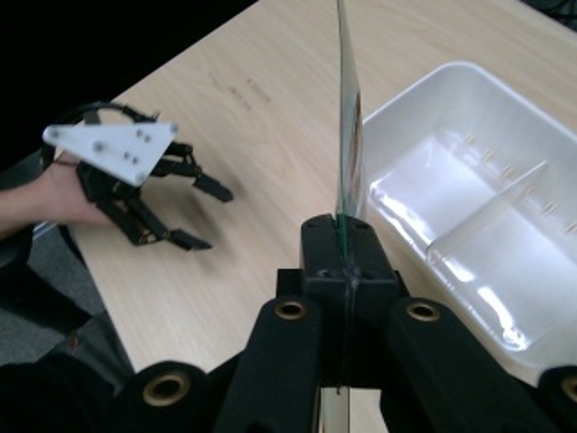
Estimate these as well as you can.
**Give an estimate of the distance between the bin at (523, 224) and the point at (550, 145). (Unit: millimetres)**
83 mm

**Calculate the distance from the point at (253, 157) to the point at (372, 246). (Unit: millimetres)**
Around 381 mm, point to point.

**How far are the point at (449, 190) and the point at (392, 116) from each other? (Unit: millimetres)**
Estimated: 101 mm.

